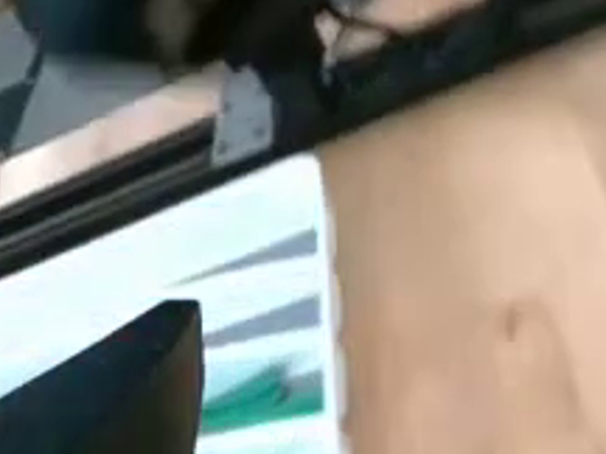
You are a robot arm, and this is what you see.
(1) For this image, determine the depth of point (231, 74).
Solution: 77.6 centimetres.
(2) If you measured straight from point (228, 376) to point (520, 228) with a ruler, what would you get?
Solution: Best guess: 19.0 centimetres.
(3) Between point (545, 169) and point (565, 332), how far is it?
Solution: roughly 12.4 centimetres
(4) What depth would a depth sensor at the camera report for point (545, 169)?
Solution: It's roughly 54.7 centimetres from the lens.
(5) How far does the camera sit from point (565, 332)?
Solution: Its depth is about 46.1 centimetres.
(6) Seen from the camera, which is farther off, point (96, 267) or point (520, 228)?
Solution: My answer is point (96, 267).
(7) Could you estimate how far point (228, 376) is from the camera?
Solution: Point (228, 376) sits about 53.2 centimetres away.
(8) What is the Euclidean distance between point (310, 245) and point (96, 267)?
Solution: They're about 15.0 centimetres apart.
